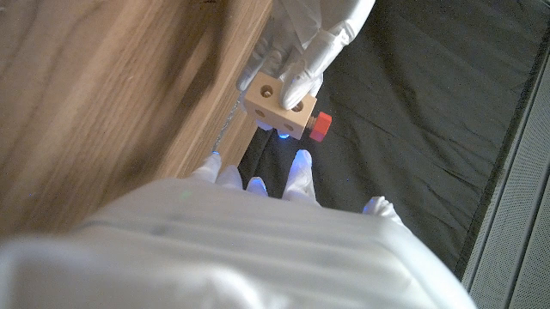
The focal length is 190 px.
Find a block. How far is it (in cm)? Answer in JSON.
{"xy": [277, 99], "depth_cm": 18.6}
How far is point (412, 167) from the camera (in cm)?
66.9
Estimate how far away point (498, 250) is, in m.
1.115
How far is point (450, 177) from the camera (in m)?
0.668
